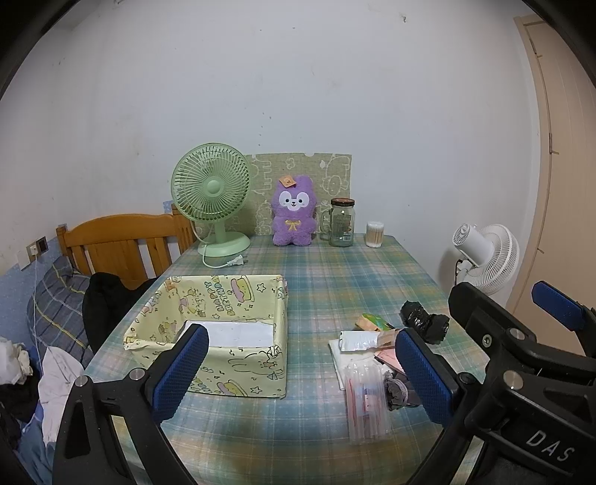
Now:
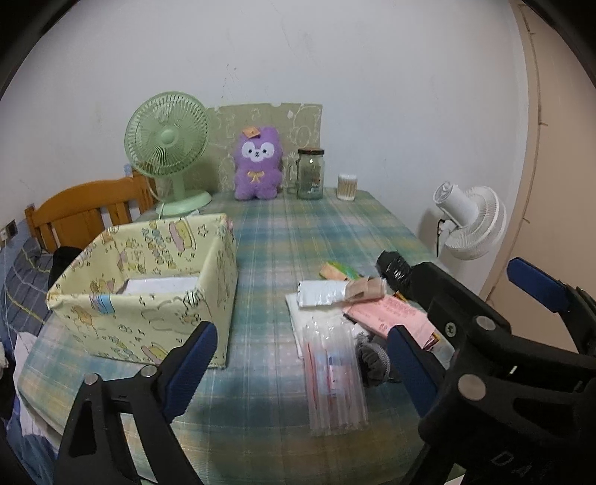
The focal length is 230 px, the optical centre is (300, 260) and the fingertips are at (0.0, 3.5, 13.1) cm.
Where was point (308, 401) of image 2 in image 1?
[348, 420]
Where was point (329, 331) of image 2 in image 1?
[365, 370]
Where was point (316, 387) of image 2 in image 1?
[355, 410]
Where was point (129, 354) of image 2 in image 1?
[202, 387]
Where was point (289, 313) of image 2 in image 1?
[332, 355]
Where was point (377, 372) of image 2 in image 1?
[398, 400]
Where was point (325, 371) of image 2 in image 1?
[361, 399]
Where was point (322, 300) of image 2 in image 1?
[359, 346]
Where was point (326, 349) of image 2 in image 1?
[362, 383]
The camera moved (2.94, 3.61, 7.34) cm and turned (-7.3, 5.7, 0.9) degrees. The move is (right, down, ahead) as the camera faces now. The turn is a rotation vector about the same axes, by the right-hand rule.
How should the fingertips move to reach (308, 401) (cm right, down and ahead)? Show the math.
In image 1: (348, 420)
Lens distortion: too large to triangulate
Depth ~ 16.7 cm
Right of the camera ~ 0.7 cm
Down from the camera ~ 11.8 cm
From the fingertips = (right, down, depth) - fingertips = (0.7, 11.8, 16.7) - (0.0, 3.5, 13.1) = (0.7, 8.3, 3.6) cm
If I closed now, would that point be between the fingertips? no
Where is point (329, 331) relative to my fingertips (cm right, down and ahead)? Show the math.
In image 1: (365, 370)
Lens distortion: too large to triangulate
Depth ~ 21.2 cm
Right of the camera ~ 2.8 cm
Down from the camera ~ 6.8 cm
From the fingertips = (right, down, depth) - fingertips = (2.8, 6.8, 21.2) - (0.0, 3.5, 13.1) = (2.8, 3.3, 8.1) cm
If I closed now, would that point be between the fingertips? no
